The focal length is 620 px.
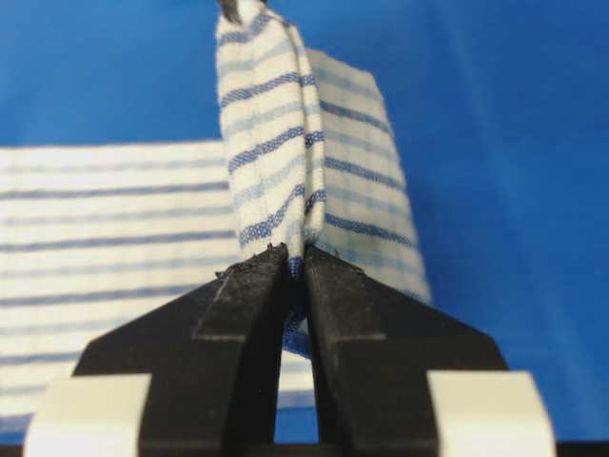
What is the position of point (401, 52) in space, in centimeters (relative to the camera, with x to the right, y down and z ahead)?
(6.4, -11.7, 39.4)

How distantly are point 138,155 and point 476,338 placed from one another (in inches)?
11.34

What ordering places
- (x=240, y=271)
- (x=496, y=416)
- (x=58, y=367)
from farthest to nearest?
(x=58, y=367) → (x=240, y=271) → (x=496, y=416)

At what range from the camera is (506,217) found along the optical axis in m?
0.348

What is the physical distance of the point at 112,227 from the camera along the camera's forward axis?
0.325m

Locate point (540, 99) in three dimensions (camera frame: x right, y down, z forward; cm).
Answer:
(14.9, -8.6, 38.4)

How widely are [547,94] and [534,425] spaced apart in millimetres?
351

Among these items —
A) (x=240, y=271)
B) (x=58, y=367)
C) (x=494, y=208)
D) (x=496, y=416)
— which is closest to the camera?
(x=496, y=416)

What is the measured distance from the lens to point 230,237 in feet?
1.070

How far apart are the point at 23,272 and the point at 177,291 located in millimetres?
78

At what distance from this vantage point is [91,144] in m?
0.352

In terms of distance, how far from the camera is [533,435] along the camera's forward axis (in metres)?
0.076

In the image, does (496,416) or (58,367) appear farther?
(58,367)

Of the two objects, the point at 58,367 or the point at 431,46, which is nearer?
the point at 58,367

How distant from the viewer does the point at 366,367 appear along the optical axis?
0.082m

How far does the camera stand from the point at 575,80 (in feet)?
1.282

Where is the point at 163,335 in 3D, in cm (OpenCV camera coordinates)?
(-2.0, 1.4, 9.1)

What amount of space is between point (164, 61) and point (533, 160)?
0.758 feet

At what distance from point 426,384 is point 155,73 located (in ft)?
1.112

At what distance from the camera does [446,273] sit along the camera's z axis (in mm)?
332

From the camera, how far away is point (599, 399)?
307mm

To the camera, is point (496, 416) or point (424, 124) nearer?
point (496, 416)

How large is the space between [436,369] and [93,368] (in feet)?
0.146
